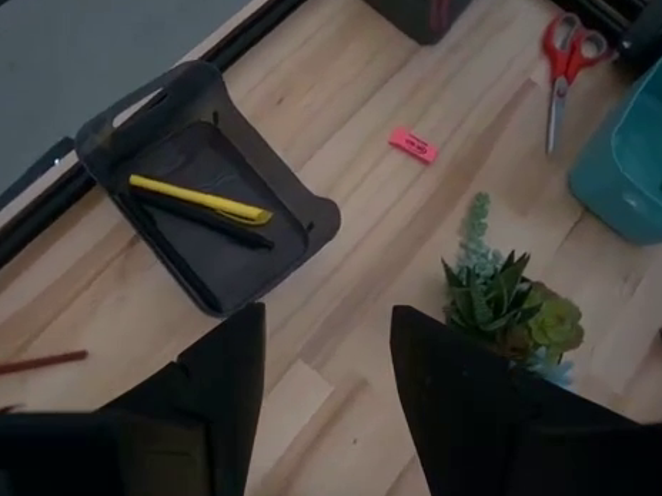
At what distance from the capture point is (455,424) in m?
0.08

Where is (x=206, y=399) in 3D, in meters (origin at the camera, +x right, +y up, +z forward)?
(-0.017, -0.021, 0.062)

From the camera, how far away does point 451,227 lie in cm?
48.8

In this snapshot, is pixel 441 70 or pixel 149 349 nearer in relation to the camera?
pixel 149 349

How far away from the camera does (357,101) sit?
502 mm

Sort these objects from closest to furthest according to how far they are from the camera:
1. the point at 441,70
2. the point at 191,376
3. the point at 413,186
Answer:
the point at 191,376 < the point at 413,186 < the point at 441,70

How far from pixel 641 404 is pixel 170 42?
144.5 centimetres

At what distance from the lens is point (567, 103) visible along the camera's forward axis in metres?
0.56

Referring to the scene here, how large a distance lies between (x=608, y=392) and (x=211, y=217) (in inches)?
16.84

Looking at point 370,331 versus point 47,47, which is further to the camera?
point 47,47

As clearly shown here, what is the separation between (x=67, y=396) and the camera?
1.218ft

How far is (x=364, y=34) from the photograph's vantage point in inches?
20.71

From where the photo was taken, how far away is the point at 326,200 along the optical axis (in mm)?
392

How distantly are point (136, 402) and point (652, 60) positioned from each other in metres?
0.70

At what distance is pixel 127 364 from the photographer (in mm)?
388

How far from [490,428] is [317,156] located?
42.8cm

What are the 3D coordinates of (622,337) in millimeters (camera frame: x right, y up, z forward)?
(300, -92, 497)

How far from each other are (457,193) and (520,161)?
8.8cm

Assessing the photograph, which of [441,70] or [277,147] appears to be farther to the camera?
[441,70]

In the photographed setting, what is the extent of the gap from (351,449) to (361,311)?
0.408 ft

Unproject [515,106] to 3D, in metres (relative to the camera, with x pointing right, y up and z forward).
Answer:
(0.210, 0.162, 0.545)

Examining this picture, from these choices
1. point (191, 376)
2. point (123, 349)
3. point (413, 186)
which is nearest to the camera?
point (191, 376)

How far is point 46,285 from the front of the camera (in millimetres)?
389
